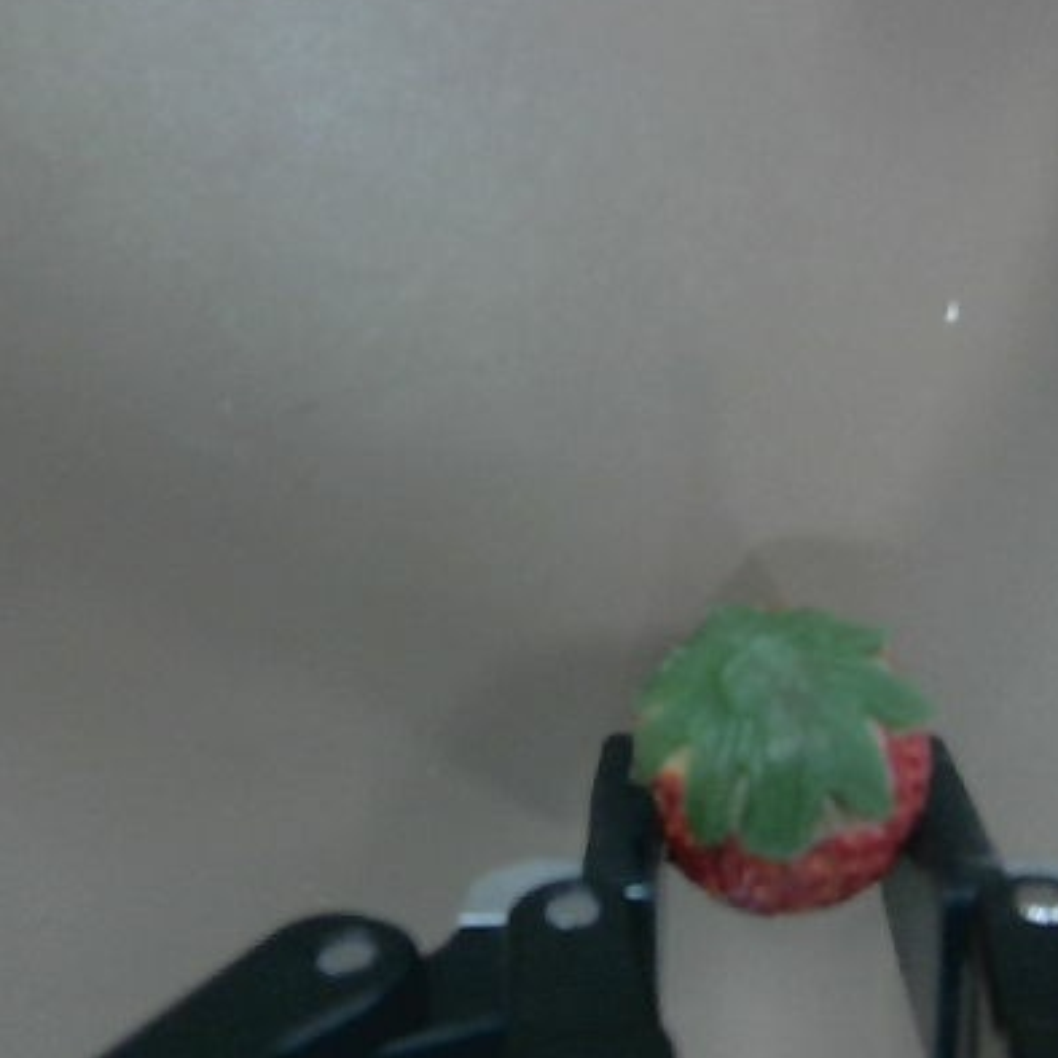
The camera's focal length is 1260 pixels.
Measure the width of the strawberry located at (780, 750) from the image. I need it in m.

0.032

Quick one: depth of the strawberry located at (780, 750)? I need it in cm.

12.9

